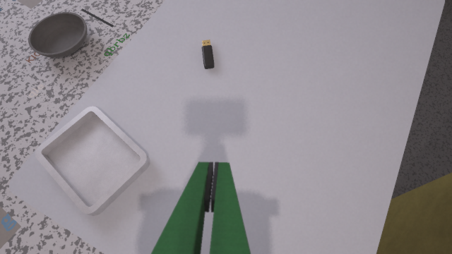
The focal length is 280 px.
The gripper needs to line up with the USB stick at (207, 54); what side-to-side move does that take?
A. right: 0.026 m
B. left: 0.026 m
B
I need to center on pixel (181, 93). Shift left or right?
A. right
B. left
B
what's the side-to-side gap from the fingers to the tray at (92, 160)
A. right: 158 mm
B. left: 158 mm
B
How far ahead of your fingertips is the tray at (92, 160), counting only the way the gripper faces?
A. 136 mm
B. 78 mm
A
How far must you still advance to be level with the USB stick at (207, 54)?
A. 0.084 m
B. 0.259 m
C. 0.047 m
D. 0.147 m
B
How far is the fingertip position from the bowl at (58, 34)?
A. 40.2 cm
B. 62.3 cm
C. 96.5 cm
A
